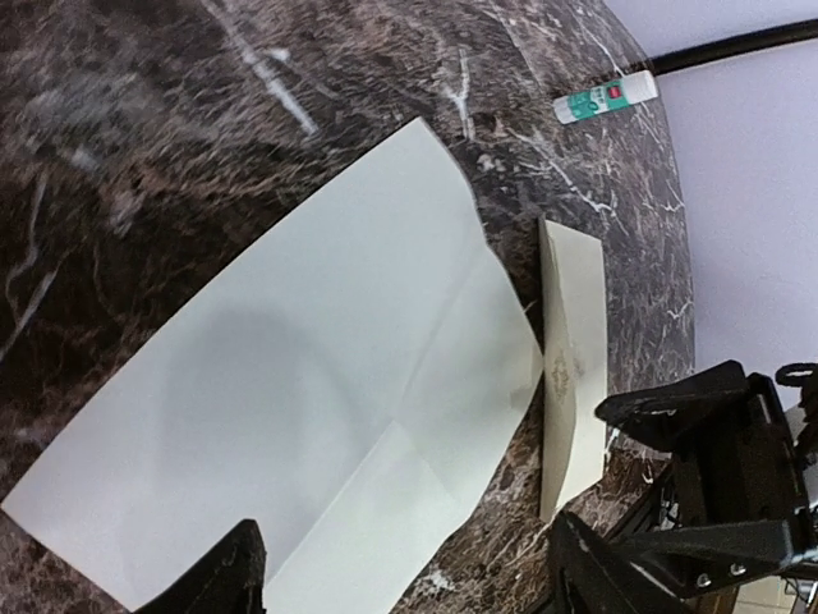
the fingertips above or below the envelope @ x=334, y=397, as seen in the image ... Below.
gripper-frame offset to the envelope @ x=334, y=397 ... 3.0 cm left, then 2.2 cm down, then 9.0 cm forward.
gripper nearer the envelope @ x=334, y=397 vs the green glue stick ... The envelope.
